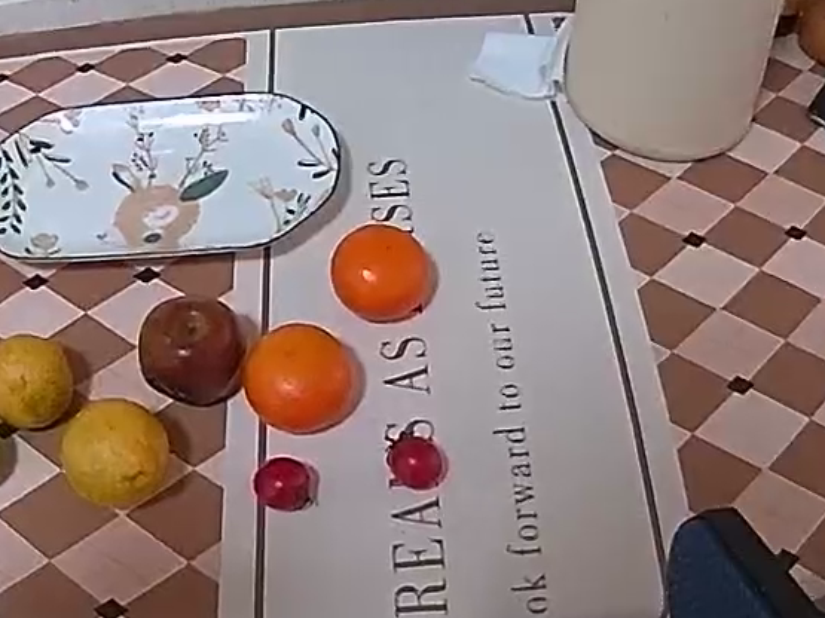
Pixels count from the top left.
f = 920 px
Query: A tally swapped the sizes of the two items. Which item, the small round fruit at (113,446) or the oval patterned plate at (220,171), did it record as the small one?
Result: The oval patterned plate
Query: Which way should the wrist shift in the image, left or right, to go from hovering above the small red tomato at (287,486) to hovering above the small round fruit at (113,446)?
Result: Left
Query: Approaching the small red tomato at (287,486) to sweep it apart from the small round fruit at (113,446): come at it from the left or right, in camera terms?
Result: Left
